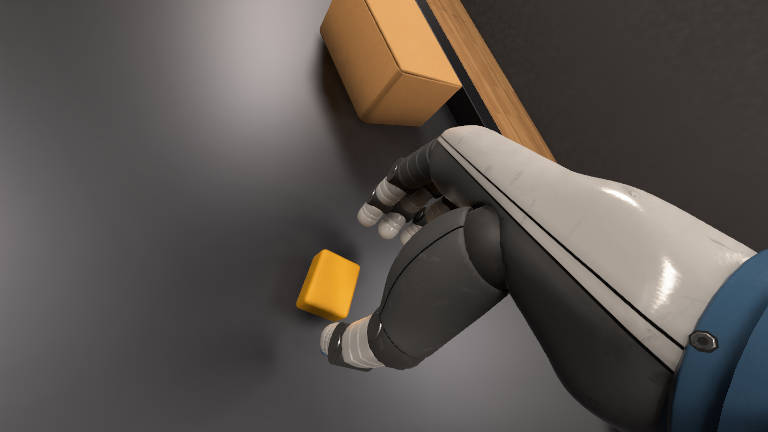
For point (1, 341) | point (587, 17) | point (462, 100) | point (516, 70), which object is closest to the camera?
point (1, 341)

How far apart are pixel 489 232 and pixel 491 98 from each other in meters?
3.746

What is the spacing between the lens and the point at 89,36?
0.235m

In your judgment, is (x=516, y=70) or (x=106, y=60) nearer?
(x=106, y=60)

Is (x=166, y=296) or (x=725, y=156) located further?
(x=725, y=156)

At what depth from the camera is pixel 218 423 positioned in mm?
182

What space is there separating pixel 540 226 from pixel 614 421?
49 millimetres

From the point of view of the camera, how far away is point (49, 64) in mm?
211

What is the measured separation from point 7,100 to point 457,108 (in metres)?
0.541

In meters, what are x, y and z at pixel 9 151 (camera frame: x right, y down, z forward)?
(-0.235, -0.040, 0.179)

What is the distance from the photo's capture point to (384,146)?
0.395 meters

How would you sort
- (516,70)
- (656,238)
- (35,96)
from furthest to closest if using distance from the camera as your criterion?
1. (516,70)
2. (35,96)
3. (656,238)

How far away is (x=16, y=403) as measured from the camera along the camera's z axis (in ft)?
0.469

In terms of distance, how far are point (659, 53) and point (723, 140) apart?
41.35 inches

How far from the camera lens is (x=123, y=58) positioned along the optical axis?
9.57 inches

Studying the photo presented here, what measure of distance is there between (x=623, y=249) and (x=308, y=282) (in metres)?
0.211

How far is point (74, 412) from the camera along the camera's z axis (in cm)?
15.2

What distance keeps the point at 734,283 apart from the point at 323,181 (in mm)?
292

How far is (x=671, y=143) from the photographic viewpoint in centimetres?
297.5

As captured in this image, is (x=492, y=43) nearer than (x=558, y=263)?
No

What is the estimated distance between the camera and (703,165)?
2839 mm

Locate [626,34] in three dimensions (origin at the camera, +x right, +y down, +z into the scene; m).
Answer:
(2.612, -1.955, 3.087)

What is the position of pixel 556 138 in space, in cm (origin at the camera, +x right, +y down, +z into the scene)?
(224.3, -100.8, 372.6)
